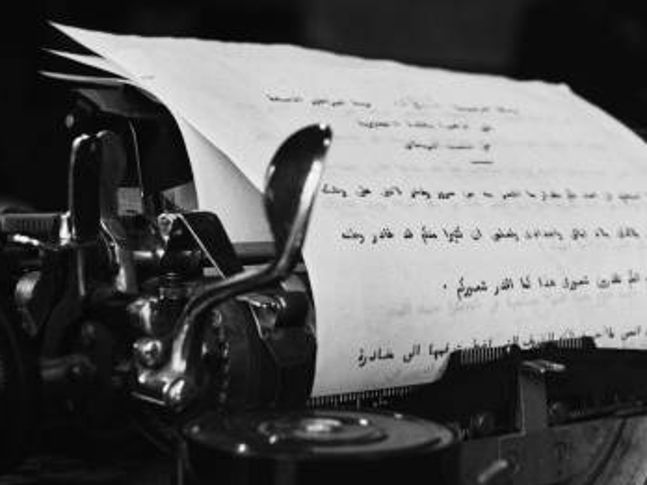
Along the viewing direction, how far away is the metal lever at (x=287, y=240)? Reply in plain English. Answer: The estimated depth of the metal lever at (x=287, y=240) from the camera is 59 centimetres.
